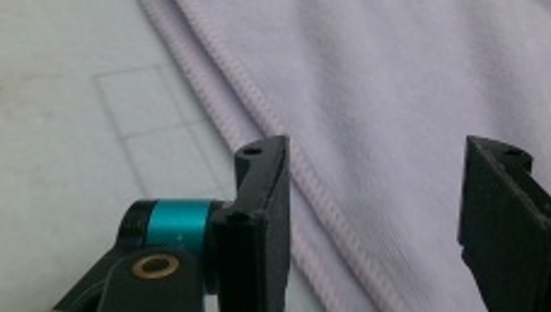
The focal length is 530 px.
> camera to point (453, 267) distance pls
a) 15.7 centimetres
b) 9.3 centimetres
a) 15.7 centimetres
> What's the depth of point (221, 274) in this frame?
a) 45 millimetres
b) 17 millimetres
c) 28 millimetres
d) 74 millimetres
d) 74 millimetres
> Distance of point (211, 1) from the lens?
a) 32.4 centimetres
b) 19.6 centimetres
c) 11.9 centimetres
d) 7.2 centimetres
b) 19.6 centimetres
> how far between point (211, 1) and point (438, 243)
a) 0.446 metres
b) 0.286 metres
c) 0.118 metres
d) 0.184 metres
c) 0.118 metres
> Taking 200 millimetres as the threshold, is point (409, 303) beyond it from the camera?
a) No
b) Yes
a) No
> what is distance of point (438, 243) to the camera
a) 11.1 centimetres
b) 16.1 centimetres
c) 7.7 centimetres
b) 16.1 centimetres
